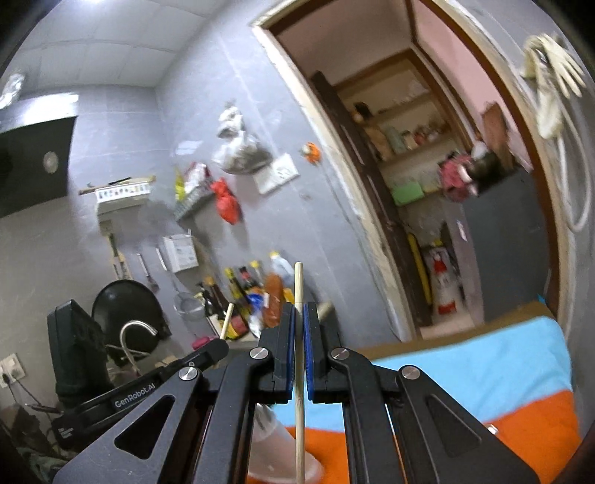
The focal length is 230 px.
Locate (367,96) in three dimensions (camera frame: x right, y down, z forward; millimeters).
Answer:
(661, -1385, 1668)

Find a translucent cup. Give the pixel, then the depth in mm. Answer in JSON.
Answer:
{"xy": [275, 443], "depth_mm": 169}

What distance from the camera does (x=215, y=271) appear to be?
1063 millimetres

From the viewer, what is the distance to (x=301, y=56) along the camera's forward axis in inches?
58.04

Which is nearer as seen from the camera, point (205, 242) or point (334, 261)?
point (334, 261)

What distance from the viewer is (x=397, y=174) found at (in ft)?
5.787

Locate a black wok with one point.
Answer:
(126,316)

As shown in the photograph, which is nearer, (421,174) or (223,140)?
(223,140)

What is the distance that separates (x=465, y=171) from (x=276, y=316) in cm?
125.5

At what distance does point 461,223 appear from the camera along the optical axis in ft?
2.876

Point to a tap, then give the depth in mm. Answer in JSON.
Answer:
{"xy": [122, 338], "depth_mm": 527}

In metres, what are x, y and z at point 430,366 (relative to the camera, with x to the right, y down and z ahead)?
(0.209, 0.182, 0.273)

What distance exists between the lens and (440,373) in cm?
25.2

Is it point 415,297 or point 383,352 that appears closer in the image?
point 383,352

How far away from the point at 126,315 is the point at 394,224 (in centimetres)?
151.2

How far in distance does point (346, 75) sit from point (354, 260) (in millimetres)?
1804

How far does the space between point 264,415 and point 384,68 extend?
88.91 inches

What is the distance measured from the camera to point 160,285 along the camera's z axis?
83.9 cm

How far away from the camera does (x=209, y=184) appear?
91.8 centimetres

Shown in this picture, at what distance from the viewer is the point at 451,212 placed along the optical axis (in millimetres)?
1023
